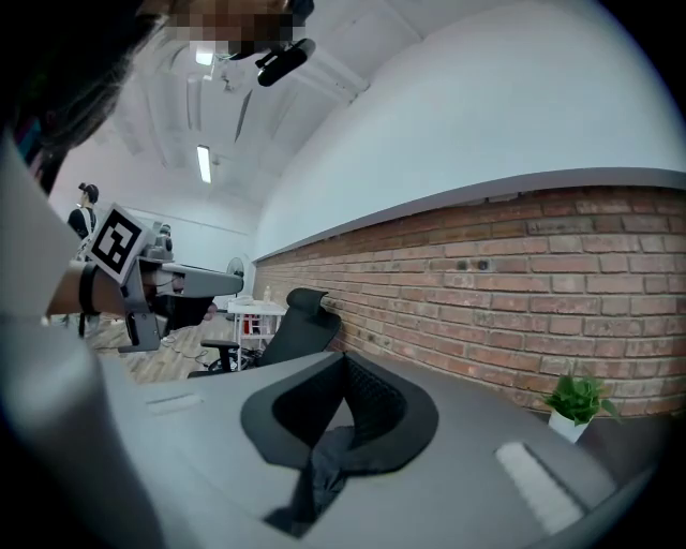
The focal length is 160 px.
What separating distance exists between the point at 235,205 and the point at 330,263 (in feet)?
12.568

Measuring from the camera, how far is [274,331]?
141.3cm

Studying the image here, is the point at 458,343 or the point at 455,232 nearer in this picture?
the point at 458,343

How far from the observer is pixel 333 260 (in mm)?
1101

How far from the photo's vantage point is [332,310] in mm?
1025

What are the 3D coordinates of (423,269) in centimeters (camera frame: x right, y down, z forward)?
(30.6, -0.8, 60.4)

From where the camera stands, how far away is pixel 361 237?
91.4 centimetres

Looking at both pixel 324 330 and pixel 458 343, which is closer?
pixel 458 343

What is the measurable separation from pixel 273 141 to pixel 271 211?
45.20 inches

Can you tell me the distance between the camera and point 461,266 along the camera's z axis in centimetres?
49.3

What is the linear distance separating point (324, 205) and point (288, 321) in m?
0.834

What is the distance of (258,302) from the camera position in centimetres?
164.2

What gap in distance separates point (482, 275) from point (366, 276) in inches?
21.03

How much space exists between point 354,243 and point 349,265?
0.132m

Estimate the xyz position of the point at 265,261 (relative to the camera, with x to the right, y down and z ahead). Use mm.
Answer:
(-1594, -210, 2970)

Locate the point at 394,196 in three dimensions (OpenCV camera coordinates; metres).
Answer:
(0.192, -0.297, 0.592)

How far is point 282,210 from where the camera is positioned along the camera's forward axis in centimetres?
194.5

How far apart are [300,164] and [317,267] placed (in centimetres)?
144.8

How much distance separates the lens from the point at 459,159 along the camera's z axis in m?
0.395

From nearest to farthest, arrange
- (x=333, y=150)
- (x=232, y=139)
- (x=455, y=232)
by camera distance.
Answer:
1. (x=455, y=232)
2. (x=333, y=150)
3. (x=232, y=139)

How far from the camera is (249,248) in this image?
11.753 feet

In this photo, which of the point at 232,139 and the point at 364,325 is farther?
the point at 232,139

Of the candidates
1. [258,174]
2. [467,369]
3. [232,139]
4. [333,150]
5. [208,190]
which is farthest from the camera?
[208,190]
